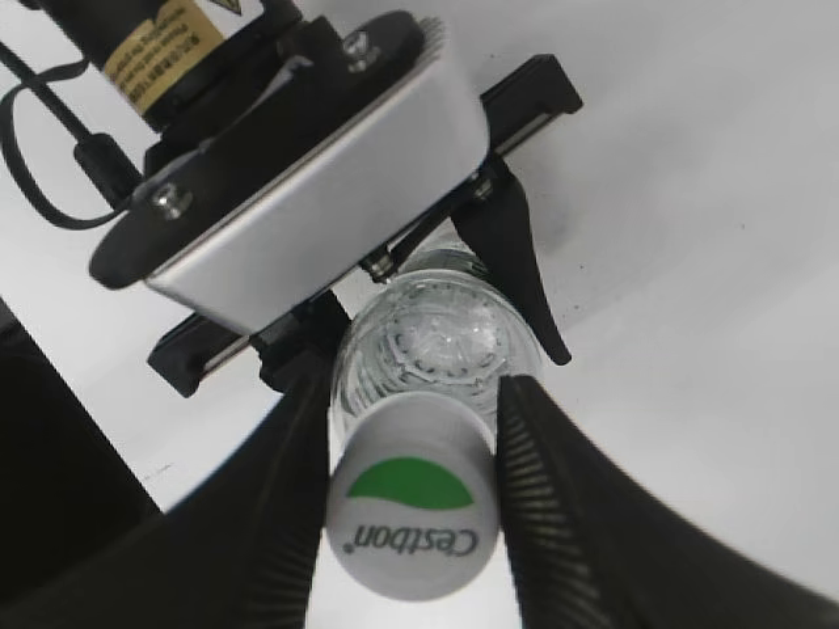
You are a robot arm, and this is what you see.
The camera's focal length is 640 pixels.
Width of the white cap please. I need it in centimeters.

About 2.8cm

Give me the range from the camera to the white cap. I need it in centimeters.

About 10.8cm

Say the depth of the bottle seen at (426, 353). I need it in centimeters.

About 17.1cm

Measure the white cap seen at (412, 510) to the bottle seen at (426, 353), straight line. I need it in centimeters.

About 6.6cm

